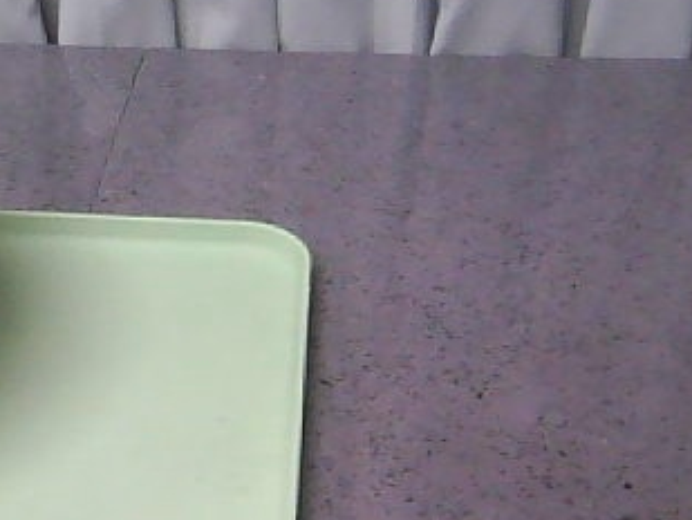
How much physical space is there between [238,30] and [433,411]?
15.18 inches

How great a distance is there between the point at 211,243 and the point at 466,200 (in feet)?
0.465

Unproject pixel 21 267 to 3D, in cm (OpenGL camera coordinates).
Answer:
(-15.3, -0.4, -51.2)

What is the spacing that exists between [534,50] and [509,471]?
40.6 centimetres

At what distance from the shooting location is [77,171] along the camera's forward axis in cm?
59.9

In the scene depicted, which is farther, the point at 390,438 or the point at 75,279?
the point at 75,279

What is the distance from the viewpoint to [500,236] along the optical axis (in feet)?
1.839

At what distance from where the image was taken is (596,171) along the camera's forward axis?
62.2cm

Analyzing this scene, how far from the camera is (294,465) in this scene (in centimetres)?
39.9

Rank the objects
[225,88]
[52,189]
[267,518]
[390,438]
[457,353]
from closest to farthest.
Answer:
[267,518] → [390,438] → [457,353] → [52,189] → [225,88]

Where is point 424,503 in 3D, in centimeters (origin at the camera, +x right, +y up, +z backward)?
(2.9, -8.9, -40.0)

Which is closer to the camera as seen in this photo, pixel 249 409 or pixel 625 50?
pixel 249 409

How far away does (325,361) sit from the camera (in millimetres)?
468

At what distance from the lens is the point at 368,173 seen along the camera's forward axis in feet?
2.000

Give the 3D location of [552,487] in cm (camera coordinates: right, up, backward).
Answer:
(7.6, -8.4, -41.0)

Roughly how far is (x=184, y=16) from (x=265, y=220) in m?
0.246

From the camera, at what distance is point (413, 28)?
0.741m

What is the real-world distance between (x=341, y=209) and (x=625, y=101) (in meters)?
0.224

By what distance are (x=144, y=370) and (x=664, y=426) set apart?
0.210 m

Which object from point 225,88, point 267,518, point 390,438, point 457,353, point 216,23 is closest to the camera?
point 267,518

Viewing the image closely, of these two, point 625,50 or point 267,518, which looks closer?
point 267,518

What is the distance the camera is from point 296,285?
0.507 m

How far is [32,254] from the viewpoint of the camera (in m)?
0.522
